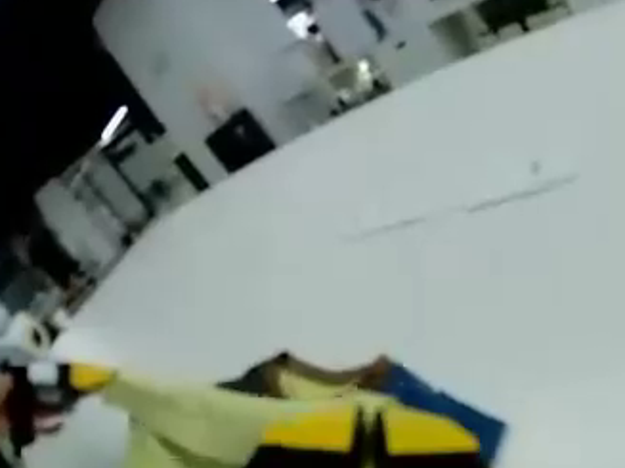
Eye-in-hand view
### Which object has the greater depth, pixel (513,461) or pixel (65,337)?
pixel (65,337)

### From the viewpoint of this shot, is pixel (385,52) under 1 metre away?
no

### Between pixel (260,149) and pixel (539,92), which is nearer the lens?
pixel (539,92)

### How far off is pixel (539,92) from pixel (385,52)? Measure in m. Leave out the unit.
1.89

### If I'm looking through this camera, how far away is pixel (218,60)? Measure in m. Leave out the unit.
2.59

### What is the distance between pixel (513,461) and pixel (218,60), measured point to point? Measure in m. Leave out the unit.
2.87

